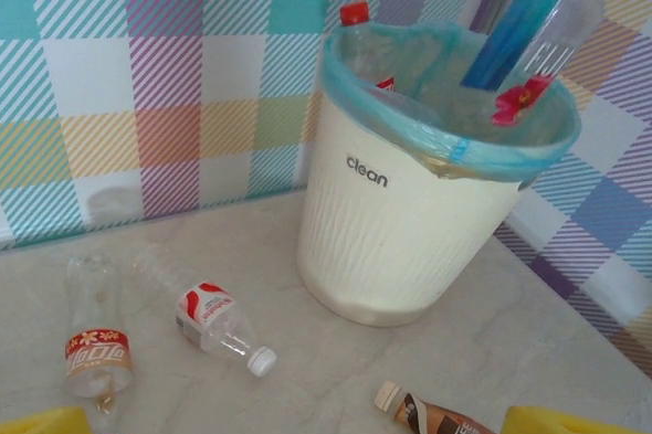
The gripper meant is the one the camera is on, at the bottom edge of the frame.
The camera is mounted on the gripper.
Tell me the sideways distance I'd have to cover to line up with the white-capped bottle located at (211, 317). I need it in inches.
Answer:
Left by 3.5 inches
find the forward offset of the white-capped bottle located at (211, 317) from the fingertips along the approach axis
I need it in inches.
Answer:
Around 13.3 inches
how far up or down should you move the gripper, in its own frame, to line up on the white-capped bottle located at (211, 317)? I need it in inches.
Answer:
Down by 7.4 inches
